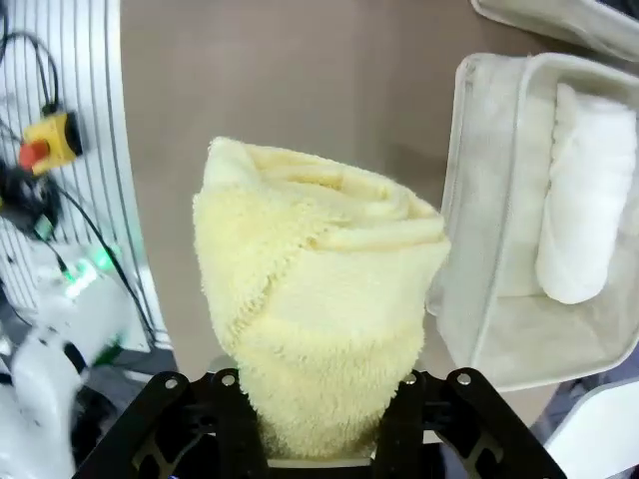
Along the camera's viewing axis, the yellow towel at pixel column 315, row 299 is 3.6 in out.
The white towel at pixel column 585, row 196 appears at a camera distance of 10.0 in.
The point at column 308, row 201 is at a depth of 3.8 in.
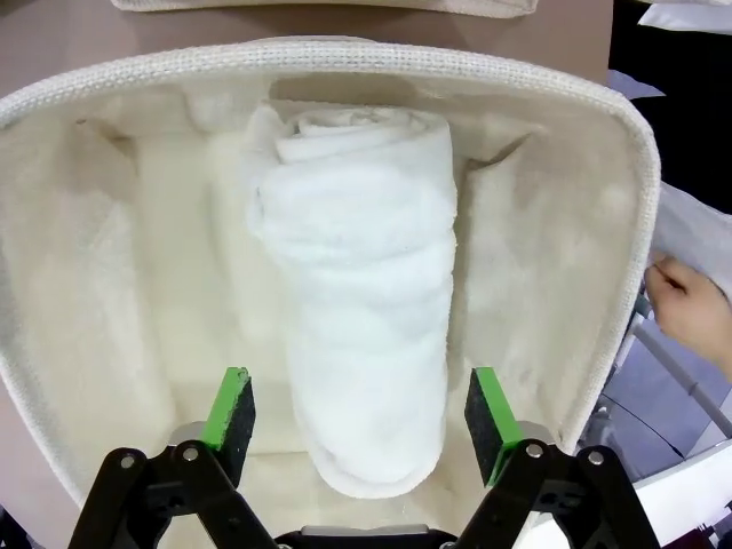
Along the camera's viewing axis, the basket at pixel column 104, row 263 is 6.8 in out.
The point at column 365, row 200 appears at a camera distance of 5.1 in.
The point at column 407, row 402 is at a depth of 7.0 in.
